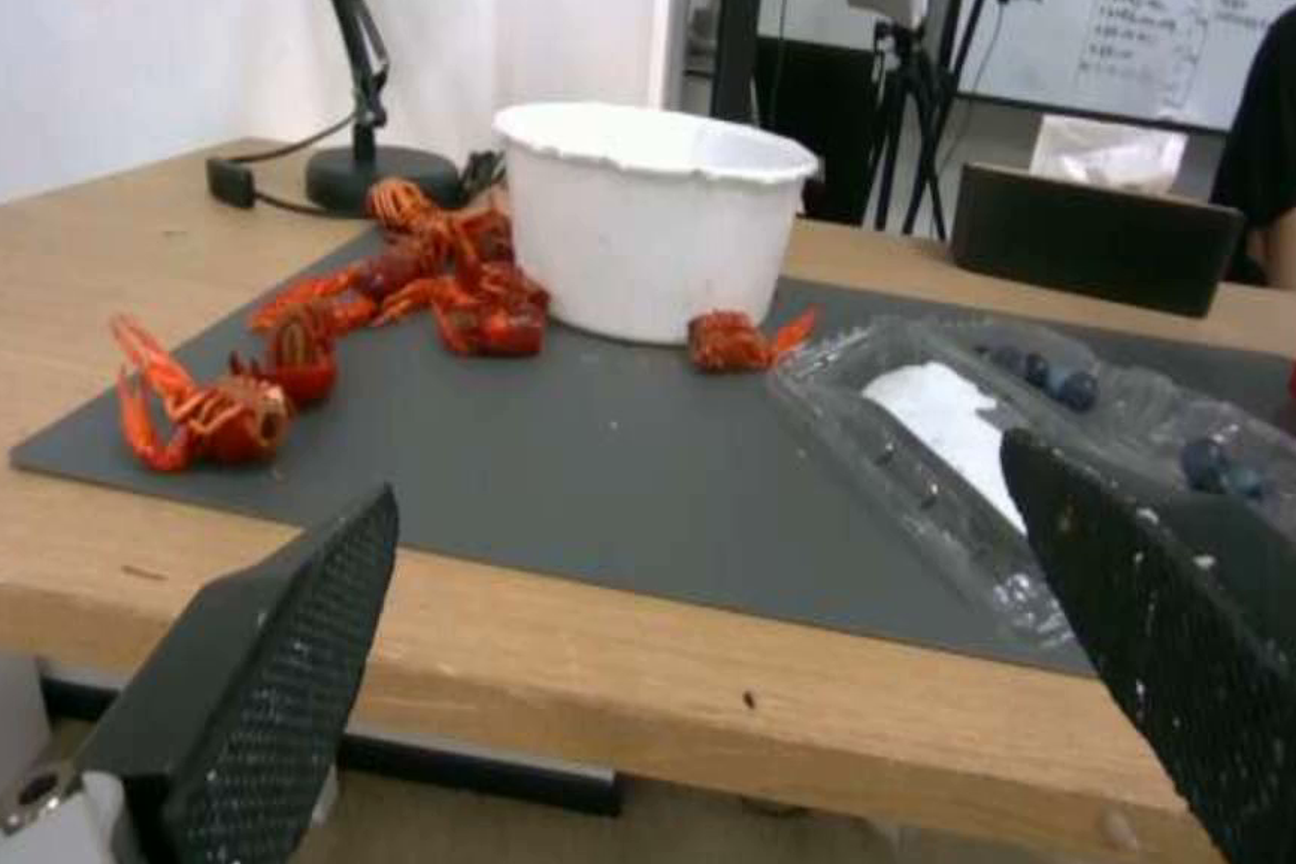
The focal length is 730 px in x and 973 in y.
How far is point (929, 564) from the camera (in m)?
0.32
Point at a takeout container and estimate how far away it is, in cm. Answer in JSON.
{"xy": [651, 214], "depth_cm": 43.3}
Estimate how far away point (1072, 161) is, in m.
0.72
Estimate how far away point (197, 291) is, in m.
0.48
